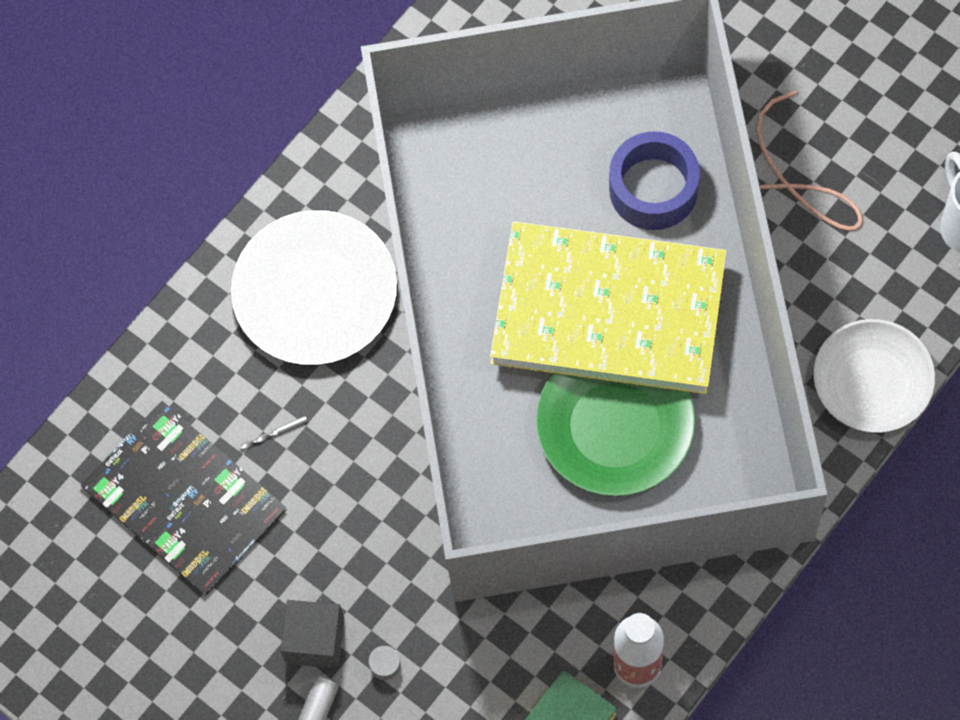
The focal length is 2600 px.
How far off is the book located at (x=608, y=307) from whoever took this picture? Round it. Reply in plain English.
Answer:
I'd estimate 10ft.
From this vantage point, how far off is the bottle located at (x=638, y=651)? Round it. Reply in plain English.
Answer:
The depth is 9ft.
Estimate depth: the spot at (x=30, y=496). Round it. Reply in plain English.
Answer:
It's 10ft away.
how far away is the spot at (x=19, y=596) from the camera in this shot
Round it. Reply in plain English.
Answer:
Depth: 9ft.
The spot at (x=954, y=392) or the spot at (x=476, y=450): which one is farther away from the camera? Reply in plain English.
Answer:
That's the spot at (x=954, y=392).
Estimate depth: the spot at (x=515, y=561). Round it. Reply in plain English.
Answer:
Approximately 9ft.
